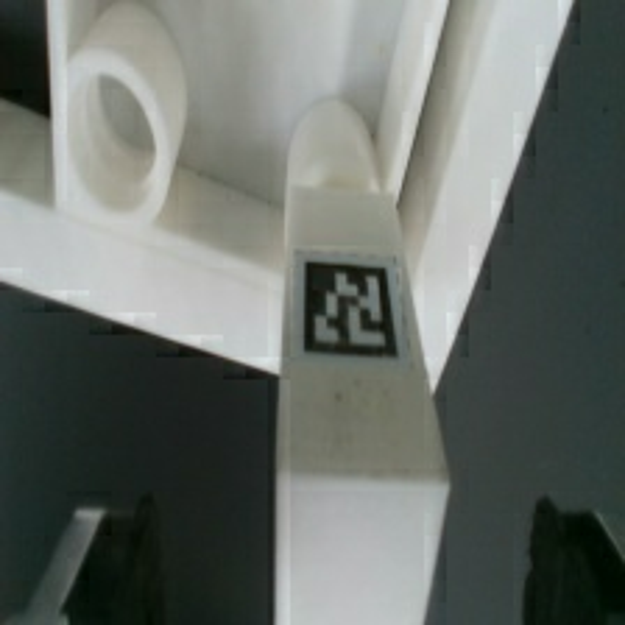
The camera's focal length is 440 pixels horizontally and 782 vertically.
pixel (29,319) camera distance:
21.0 cm
distance from camera to pixel (205,461):
24.8 cm
pixel (213,595) vs pixel (511,143) closest:
pixel (511,143)
